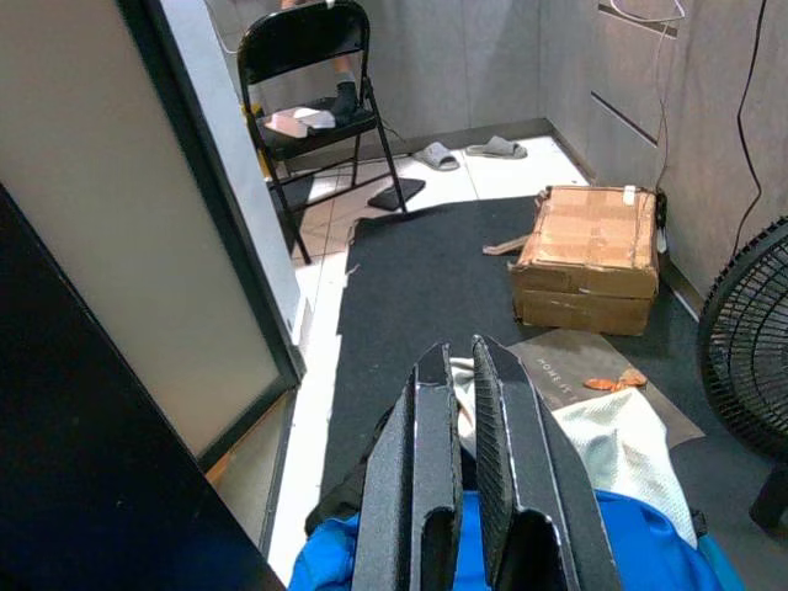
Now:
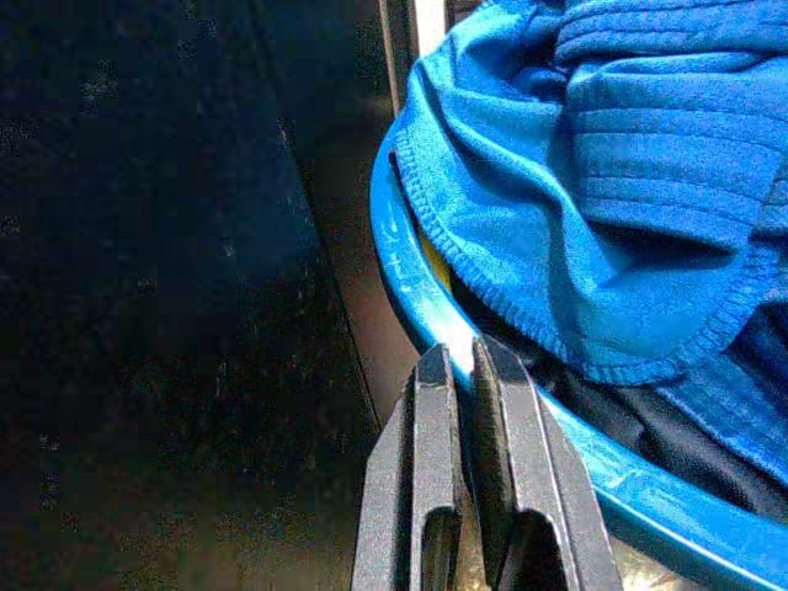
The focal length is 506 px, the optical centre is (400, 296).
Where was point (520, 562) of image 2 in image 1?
on the gripper
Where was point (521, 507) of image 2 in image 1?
on the gripper
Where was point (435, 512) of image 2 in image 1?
on the gripper
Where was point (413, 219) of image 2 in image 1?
out of view
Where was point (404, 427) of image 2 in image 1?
on the gripper
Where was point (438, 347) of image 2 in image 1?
on the gripper
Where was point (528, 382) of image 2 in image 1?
on the gripper
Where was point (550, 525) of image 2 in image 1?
on the gripper
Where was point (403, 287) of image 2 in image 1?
out of view
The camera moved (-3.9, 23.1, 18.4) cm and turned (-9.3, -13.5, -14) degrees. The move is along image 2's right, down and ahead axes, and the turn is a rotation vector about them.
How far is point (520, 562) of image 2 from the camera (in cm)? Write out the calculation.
In image 1: it moves with the camera, so can't triangulate
Depth ~ 7.1 cm
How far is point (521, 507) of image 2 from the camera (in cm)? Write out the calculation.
In image 1: it moves with the camera, so can't triangulate
Depth ~ 6.6 cm
